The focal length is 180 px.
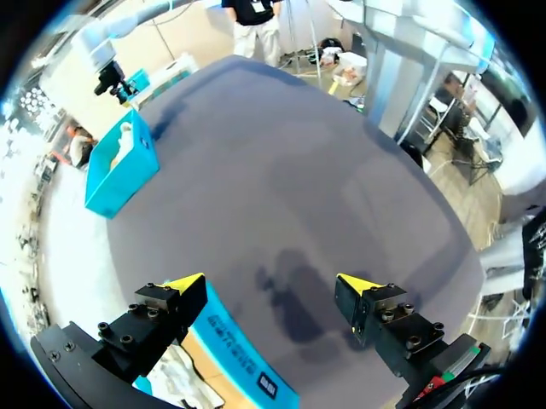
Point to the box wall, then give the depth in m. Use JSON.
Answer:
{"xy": [235, 346], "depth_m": 0.256}

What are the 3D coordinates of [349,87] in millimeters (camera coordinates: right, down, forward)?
(918, -1434, 1636)

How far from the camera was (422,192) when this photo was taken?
365 mm

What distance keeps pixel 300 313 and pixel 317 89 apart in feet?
2.330

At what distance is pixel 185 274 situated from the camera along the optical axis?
38.3cm

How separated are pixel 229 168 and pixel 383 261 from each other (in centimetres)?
44.6

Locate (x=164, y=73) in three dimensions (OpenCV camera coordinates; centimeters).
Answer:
(-100.1, -125.7, 109.8)

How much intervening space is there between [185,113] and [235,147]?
0.356 metres

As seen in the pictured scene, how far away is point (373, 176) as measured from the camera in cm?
40.3

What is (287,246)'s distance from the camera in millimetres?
377

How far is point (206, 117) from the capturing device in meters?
0.575

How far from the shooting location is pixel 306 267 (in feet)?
1.166

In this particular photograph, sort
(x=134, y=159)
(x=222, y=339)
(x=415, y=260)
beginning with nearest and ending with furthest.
(x=222, y=339) → (x=415, y=260) → (x=134, y=159)

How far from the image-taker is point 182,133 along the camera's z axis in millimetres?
565

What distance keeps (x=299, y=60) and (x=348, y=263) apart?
9.283ft

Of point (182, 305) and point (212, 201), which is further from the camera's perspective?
point (212, 201)

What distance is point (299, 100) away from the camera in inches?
21.11

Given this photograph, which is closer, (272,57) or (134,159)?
(134,159)
